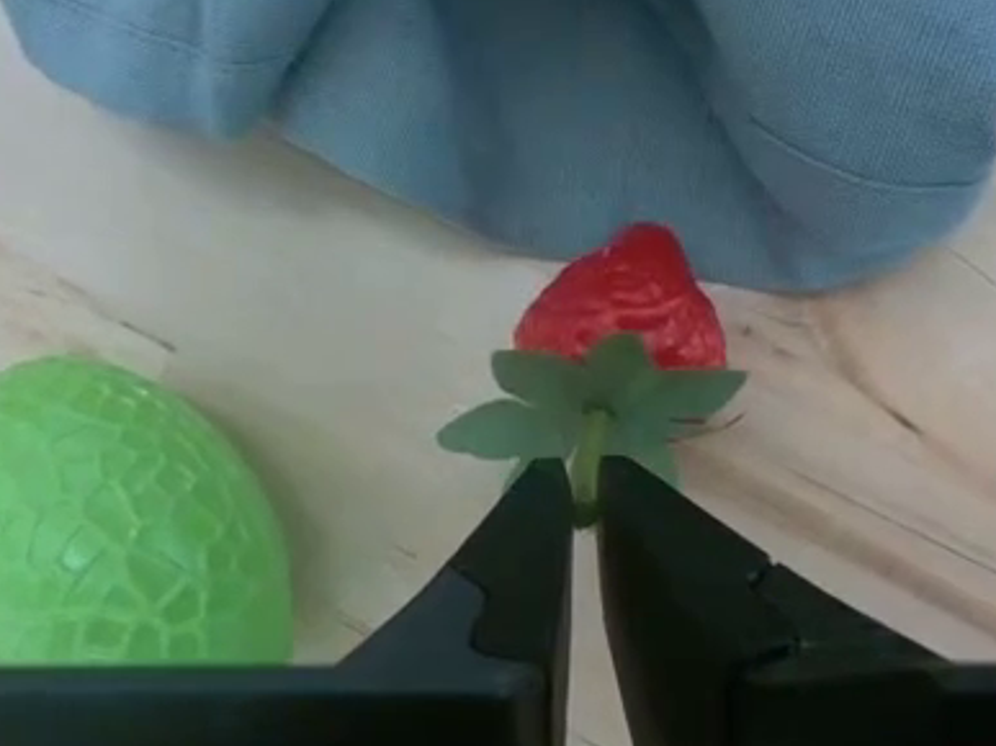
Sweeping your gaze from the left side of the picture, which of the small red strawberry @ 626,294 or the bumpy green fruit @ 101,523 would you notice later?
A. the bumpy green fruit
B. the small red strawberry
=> B
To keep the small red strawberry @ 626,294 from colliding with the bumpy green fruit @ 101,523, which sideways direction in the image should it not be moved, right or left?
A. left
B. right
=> A
